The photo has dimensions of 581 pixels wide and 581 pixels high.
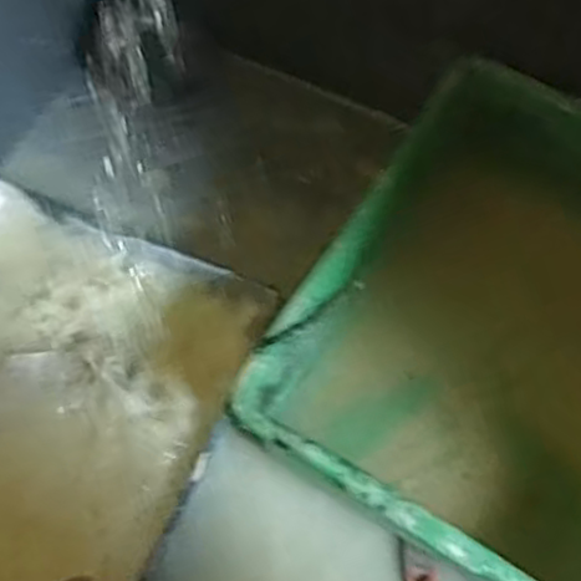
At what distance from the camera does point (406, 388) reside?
709 mm

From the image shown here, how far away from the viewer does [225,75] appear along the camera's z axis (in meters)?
0.85

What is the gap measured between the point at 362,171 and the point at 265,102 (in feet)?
0.38

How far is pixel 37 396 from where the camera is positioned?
0.69m

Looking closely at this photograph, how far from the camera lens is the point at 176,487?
2.142 ft

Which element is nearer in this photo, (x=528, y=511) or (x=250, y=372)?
(x=250, y=372)

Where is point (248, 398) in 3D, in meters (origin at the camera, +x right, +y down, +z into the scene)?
(-0.029, 0.075, 0.593)

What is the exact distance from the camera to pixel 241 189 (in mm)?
838

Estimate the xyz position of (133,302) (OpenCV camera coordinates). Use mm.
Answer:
(-129, 12, 724)

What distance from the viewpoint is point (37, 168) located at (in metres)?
0.88

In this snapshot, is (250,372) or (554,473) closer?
(250,372)

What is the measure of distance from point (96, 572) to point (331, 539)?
18.0 cm

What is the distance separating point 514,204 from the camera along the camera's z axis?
779 mm

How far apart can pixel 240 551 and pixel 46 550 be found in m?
0.14

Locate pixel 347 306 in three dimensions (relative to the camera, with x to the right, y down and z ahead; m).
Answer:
(0.050, 0.015, 0.748)

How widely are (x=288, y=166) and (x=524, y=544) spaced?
1.377ft

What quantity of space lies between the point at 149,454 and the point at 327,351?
0.17 meters

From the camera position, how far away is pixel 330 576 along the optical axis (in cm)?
65.4

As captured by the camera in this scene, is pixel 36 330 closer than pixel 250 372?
No

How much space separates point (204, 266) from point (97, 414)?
149 millimetres

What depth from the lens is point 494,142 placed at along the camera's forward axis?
0.77 m
